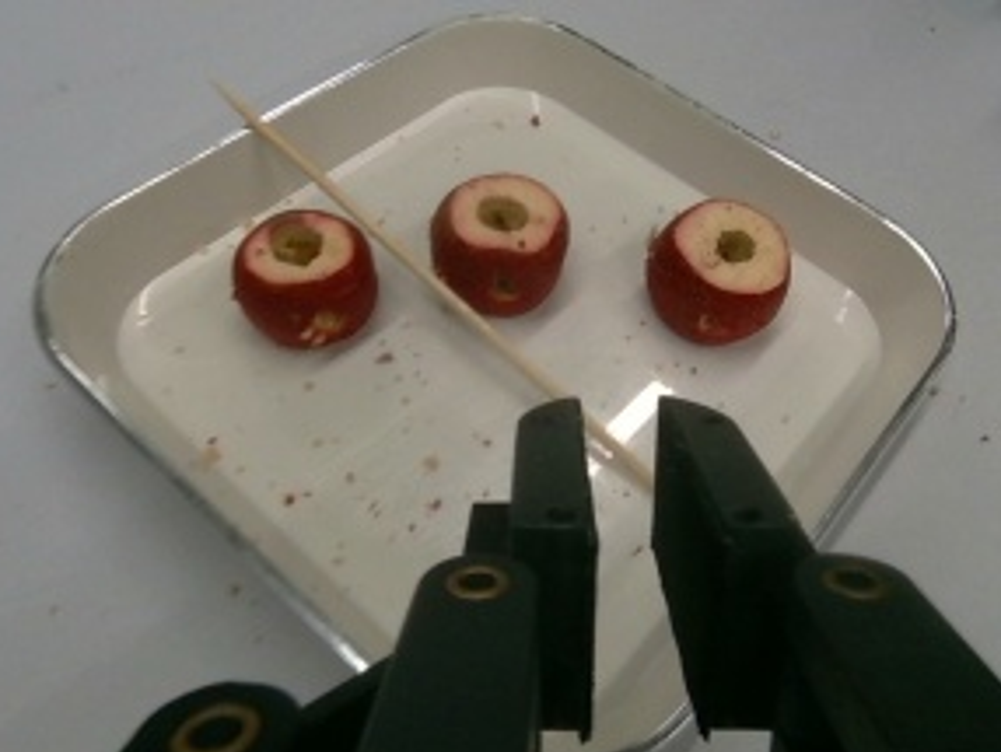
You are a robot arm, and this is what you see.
Prompt: Suppose a camera move to centre the white tray at column 341, row 445 is too small. Which side of centre will the white tray at column 341, row 445 still be on, right or left?
Response: Left

Prompt: To centre the white tray at column 341, row 445 in a zoomed-in view, which direction should the view window pan, left or right?
Response: Left

